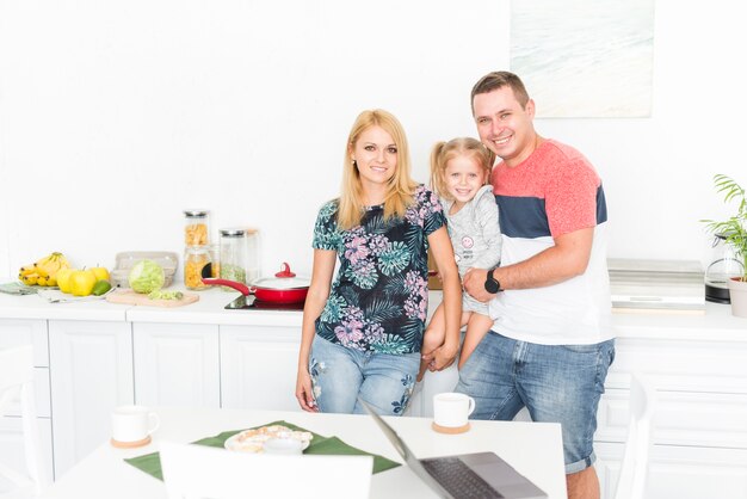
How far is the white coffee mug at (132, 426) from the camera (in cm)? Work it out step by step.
Opposite edges: (110, 426), (159, 426)
True span: about 9.5 cm
Span in the image = 159 - 110 = 49 px
Focal length: about 840 px
Depth = focal length * true span / span in the image = 840 * 9.5 / 49 = 162.9 cm
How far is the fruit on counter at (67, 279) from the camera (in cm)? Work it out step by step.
Opposite edges: (66, 268), (66, 293)
True span: about 8.9 cm
Span in the image = 293 - 268 = 25 px
Depth = focal length * true span / span in the image = 840 * 8.9 / 25 = 299.0 cm
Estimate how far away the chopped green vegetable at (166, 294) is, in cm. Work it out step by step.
Opposite edges: (148, 294), (183, 295)
True span: about 11.7 cm
Span in the image = sqrt((183 - 148)^2 + (295 - 294)^2) = 35 px
Depth = focal length * true span / span in the image = 840 * 11.7 / 35 = 280.8 cm
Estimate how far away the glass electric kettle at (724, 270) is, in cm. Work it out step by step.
Opposite edges: (723, 236), (709, 301)
True span: about 22.6 cm
Span in the image = sqrt((723 - 709)^2 + (301 - 236)^2) = 66 px
Depth = focal length * true span / span in the image = 840 * 22.6 / 66 = 287.6 cm
